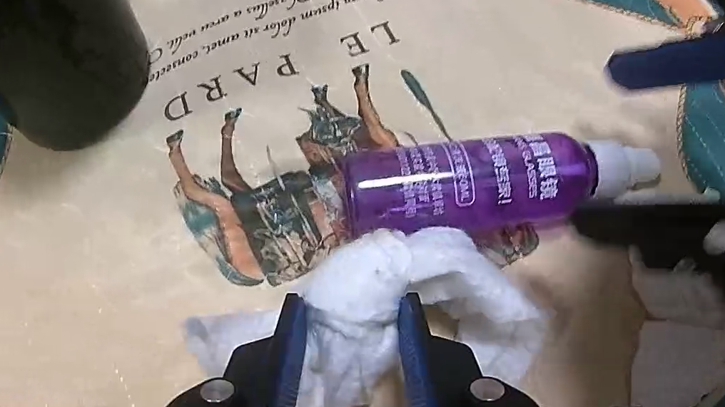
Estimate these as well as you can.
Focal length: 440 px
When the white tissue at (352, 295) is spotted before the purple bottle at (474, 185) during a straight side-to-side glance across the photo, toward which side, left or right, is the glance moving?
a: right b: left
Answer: a: right
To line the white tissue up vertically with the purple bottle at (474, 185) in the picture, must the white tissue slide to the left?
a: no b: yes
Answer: a: no
